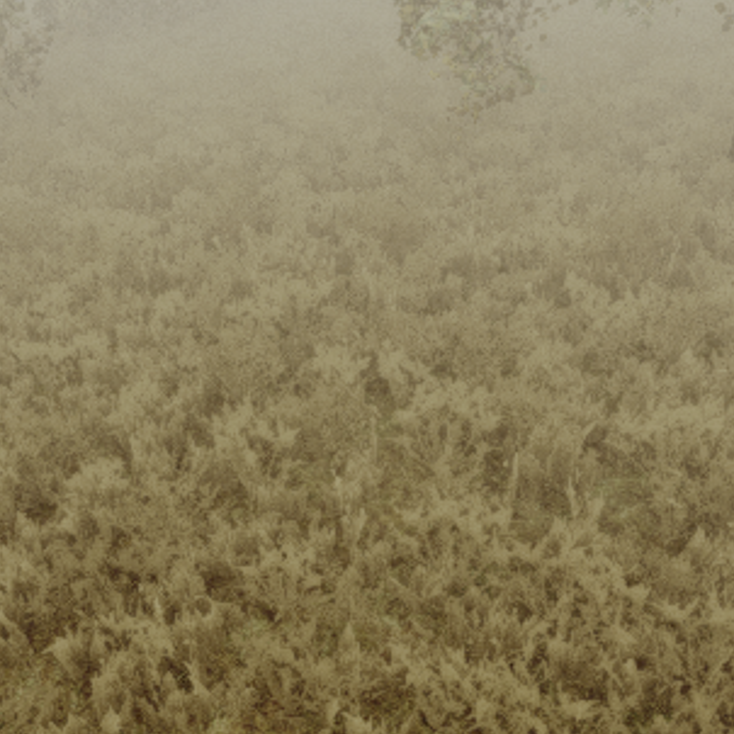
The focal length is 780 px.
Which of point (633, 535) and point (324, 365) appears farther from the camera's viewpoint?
point (324, 365)

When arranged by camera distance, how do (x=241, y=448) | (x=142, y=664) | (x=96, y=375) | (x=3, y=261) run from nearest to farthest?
(x=142, y=664)
(x=241, y=448)
(x=96, y=375)
(x=3, y=261)

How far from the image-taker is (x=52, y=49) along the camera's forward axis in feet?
52.1

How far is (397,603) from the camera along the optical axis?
15.2ft

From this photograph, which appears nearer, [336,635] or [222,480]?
[336,635]

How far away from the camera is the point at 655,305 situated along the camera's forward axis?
6.35 metres

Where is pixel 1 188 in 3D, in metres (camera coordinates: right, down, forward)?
(-4.55, -2.23, 8.97)

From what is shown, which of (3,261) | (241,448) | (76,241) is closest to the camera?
(241,448)

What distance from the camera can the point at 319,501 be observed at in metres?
5.28

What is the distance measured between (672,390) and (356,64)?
874 centimetres

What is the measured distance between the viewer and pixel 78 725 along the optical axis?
3.82 metres

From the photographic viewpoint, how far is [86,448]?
5.41 m

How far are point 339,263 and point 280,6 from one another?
11278 millimetres

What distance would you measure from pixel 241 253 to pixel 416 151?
8.74ft

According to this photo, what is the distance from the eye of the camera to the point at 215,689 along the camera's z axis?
400 cm

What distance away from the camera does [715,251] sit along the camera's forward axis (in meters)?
7.79

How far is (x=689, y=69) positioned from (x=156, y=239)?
8.23m

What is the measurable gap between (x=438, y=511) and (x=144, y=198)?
6025 mm

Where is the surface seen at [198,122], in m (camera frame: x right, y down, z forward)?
(-2.50, -3.63, 10.97)

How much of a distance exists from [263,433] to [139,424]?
981mm

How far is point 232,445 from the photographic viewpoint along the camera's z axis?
4.96 m

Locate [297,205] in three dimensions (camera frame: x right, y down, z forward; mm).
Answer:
(-763, -1754, 8198)

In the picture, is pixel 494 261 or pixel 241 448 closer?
pixel 241 448
